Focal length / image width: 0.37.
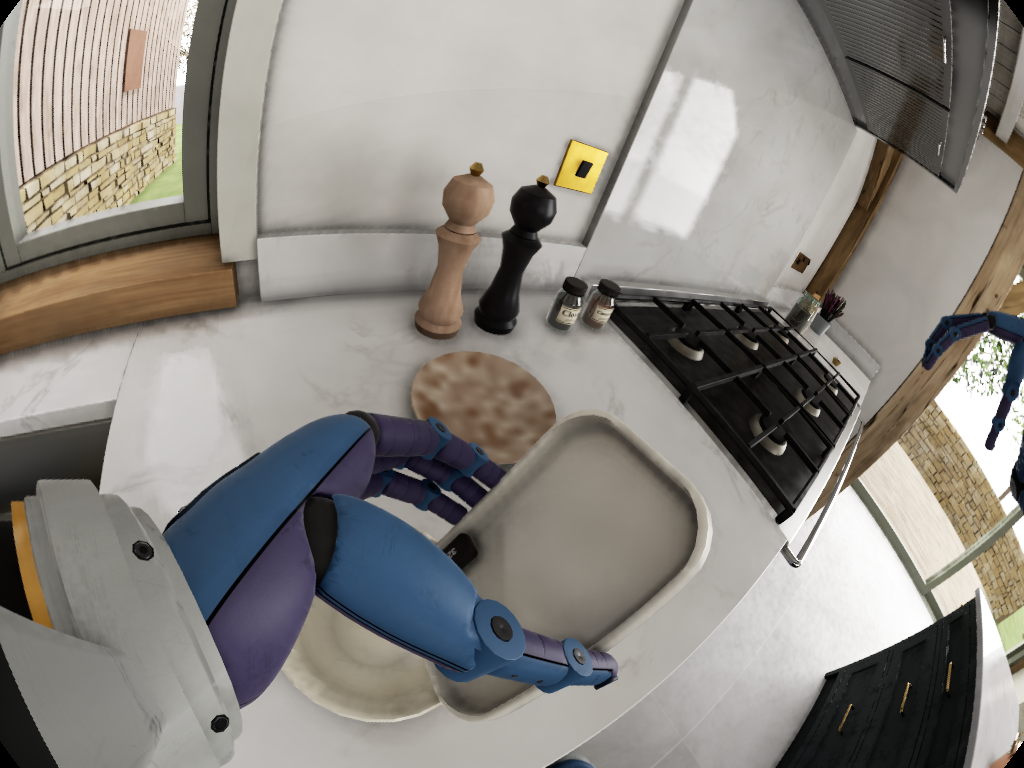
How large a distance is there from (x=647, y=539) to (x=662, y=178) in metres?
0.71

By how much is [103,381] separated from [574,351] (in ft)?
2.22

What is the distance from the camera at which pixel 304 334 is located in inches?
16.96

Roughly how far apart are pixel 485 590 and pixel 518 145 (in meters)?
0.56

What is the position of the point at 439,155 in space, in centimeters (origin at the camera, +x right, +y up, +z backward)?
(-10.0, 31.5, -44.7)

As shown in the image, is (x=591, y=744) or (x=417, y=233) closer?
(x=417, y=233)

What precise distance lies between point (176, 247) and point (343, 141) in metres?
0.31

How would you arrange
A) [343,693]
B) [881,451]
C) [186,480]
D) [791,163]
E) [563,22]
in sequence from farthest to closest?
[881,451]
[791,163]
[563,22]
[186,480]
[343,693]

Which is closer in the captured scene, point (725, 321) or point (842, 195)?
point (725, 321)

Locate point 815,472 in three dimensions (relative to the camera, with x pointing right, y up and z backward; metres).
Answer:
(0.551, -0.161, -0.515)

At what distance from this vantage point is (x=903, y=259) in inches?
44.27

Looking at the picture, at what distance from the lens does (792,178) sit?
2.647 ft

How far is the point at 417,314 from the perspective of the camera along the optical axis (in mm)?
503

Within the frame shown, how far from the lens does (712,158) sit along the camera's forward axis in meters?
0.63

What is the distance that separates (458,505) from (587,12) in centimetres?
63.5

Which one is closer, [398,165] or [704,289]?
[398,165]

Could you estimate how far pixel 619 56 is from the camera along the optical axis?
0.42m

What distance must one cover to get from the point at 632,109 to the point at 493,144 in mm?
267

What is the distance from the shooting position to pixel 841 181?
1000mm

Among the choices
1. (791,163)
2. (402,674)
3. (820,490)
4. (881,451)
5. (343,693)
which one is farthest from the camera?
(881,451)

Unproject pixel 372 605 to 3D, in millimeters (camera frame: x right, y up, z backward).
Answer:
(-31, -50, -71)

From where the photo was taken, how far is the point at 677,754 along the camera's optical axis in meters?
0.76

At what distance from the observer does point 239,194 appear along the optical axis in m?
0.34
